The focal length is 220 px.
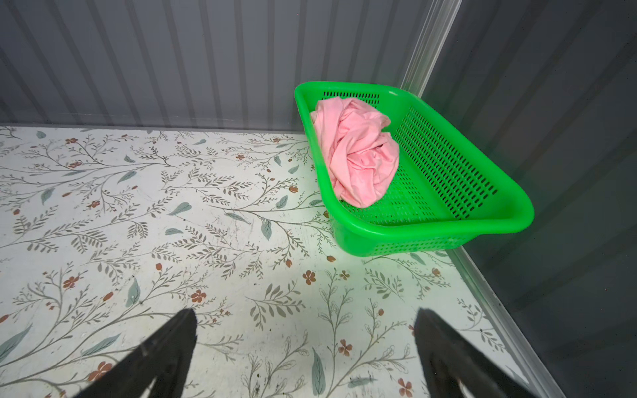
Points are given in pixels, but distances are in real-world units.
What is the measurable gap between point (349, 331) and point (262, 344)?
3.62 inches

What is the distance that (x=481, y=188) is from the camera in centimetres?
32.2

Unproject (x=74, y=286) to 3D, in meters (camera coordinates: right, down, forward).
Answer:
(-0.252, 0.094, 0.242)

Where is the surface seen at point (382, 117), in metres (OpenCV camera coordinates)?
(0.139, -0.133, 0.415)

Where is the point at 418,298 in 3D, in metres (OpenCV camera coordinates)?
(0.138, 0.122, 0.278)

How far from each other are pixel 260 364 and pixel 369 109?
0.412 m

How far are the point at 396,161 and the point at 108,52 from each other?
55.6 cm

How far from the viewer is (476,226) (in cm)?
24.5

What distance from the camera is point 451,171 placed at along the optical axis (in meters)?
0.370

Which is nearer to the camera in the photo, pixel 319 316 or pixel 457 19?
pixel 319 316

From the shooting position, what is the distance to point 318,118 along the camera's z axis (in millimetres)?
370

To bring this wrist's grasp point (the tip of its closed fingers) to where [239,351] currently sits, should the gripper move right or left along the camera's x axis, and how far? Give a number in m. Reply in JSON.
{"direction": "left", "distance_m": 0.066}

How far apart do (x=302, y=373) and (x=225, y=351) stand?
77 millimetres

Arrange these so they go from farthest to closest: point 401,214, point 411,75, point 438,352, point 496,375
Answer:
point 411,75, point 401,214, point 438,352, point 496,375

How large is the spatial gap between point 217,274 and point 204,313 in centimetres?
4.3

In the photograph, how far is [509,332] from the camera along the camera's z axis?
0.261 m

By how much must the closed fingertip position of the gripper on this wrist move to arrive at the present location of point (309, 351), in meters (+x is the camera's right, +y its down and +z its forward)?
(0.003, 0.099, 0.132)

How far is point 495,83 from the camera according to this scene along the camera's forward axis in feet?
1.099

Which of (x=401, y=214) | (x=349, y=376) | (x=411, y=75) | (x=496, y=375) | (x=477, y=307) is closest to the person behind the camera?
(x=496, y=375)

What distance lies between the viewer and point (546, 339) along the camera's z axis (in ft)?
0.899

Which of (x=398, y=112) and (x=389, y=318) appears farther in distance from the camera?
(x=398, y=112)

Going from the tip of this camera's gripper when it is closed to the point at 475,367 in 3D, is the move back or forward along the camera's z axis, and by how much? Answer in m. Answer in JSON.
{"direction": "back", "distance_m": 0.029}

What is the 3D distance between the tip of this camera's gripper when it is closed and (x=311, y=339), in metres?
0.167

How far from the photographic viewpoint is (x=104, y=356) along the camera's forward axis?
20.5 cm

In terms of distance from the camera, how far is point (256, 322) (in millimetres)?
239

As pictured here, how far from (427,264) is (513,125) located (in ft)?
0.717
